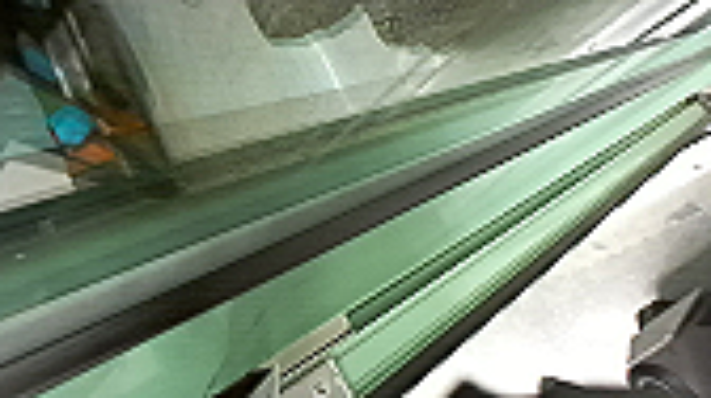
What distance is pixel x=69, y=328 from the camera at? Report lengths in inches. Return JSON.
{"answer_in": 5.4}

Not the pixel distance, the real one: how far is pixel x=158, y=378 from pixel x=226, y=247? Report lengths in inches. Return JSON.
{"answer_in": 2.4}

Depth check: which is nearer the camera, pixel x=658, y=256 or pixel x=162, y=302? Return JSON.
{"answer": "pixel x=162, y=302"}

Camera-to-pixel x=158, y=378 range? Report lengths in inches. Return JSON.
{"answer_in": 6.2}

Of pixel x=590, y=302 and pixel x=209, y=273, is the latter farther from the camera? Return JSON.
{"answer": false}

For this image, is pixel x=226, y=247 less than 8.3 in away from the camera? Return JSON.
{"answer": true}

Length of the straight line joining pixel x=209, y=273 and pixel x=590, y=302? Report lengths in inches. Return JSON.
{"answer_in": 40.0}

